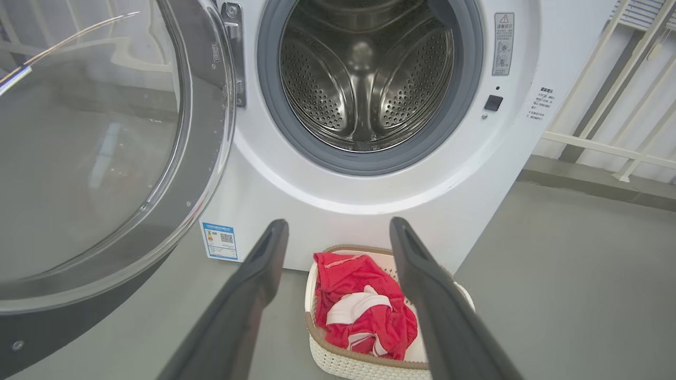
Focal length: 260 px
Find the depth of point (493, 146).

About 443 mm

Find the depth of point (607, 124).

About 1359 mm

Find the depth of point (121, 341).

About 471 mm

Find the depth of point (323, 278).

About 499 mm

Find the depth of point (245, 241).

About 595 mm

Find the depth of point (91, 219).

About 244 mm

